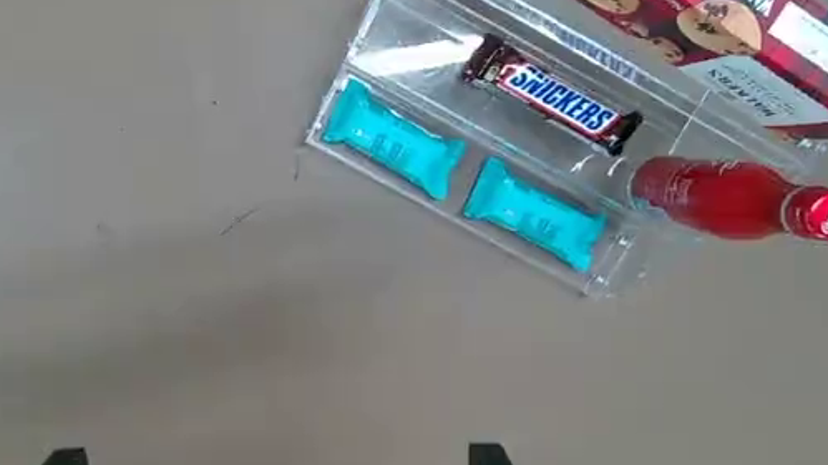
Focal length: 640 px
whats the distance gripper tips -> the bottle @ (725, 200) ~36.5 centimeters.
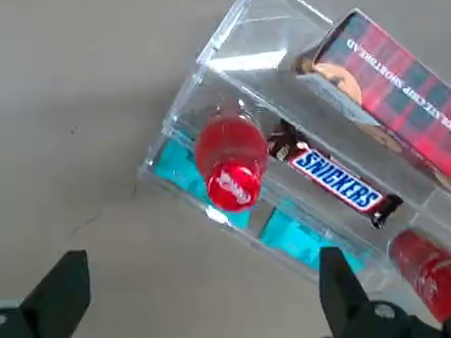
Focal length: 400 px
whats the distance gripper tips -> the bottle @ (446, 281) ~23.9 centimeters.
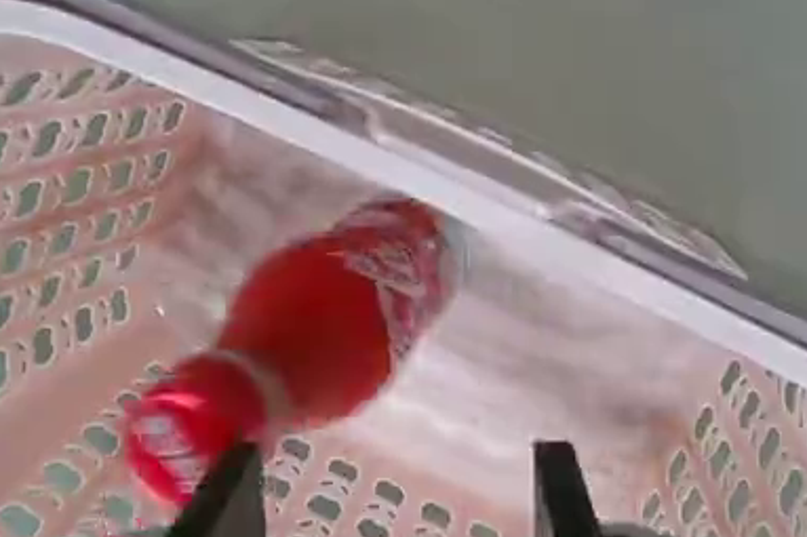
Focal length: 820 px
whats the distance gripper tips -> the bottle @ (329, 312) ~7.4 centimeters.
